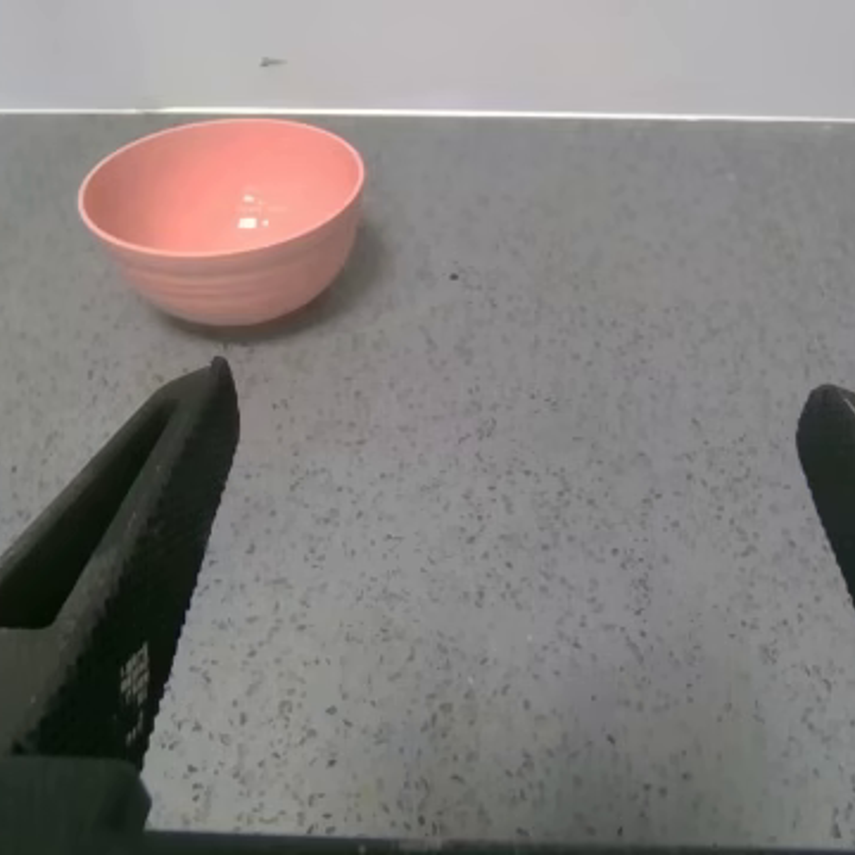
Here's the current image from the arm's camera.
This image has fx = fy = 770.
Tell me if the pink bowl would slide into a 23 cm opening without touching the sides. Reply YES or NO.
YES

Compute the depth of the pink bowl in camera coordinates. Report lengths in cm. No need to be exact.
45 cm

